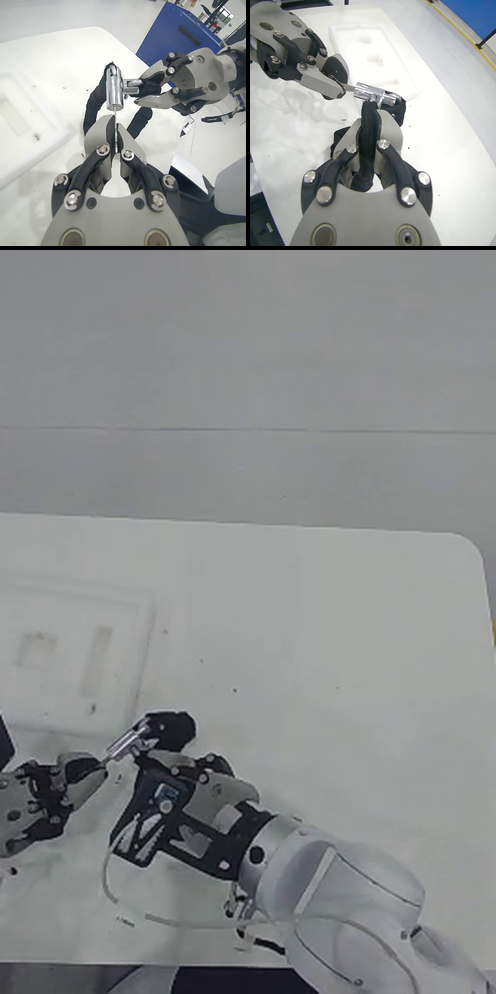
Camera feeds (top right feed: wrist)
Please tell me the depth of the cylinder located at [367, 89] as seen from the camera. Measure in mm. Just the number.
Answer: 122
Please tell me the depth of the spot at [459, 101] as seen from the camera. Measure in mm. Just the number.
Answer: 1248
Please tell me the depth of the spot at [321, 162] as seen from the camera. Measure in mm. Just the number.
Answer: 248
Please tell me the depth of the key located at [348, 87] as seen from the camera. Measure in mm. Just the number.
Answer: 140
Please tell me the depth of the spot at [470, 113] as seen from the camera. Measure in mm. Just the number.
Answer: 1228
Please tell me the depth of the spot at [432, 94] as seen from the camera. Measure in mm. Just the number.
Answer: 387
